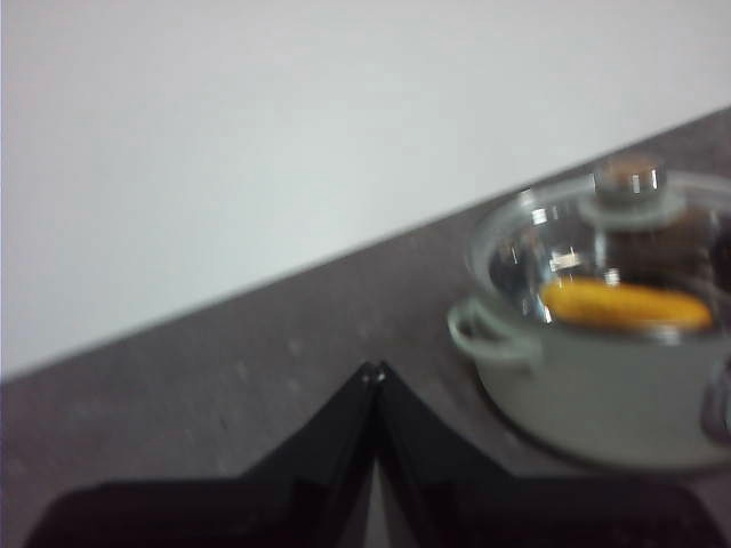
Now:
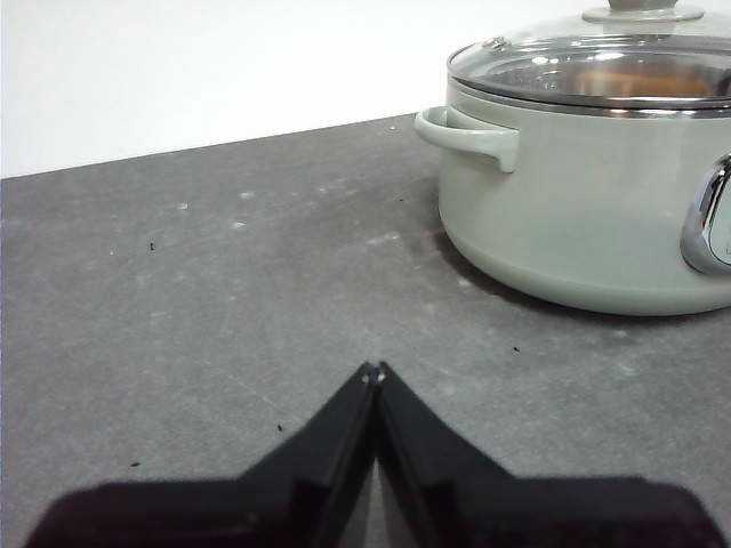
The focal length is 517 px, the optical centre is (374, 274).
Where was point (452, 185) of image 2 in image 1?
[488, 363]
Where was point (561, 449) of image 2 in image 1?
out of view
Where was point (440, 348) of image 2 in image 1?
hidden
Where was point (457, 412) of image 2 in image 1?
out of view
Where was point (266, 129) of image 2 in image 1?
[301, 262]
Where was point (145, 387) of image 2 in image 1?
out of view
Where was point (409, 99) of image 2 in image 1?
[424, 208]
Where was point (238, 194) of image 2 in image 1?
[291, 348]
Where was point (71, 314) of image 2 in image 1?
hidden
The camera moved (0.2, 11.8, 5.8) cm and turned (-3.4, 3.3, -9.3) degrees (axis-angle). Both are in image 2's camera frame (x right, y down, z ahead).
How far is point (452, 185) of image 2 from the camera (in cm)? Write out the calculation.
In image 1: (488, 363)
Lens distortion: small
Corrected for the turn = (488, 363) rotated by (3.4, -3.3, 9.3) degrees = (443, 346)
Shift in y = 346 − 185 = 161 px
Pixels from centre = 346 − 274 = 72 px
Depth = (focal length × move down − pixels from centre × move ahead) / shift = (517 × 11.8 − 72 × 5.8) / 161 = (6100.6 − 417.6) / 161 = 5683 / 161 = 35.3 cm
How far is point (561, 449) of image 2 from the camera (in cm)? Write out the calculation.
In image 1: out of view, so can't triangulate
Depth ≈ 25.4 cm
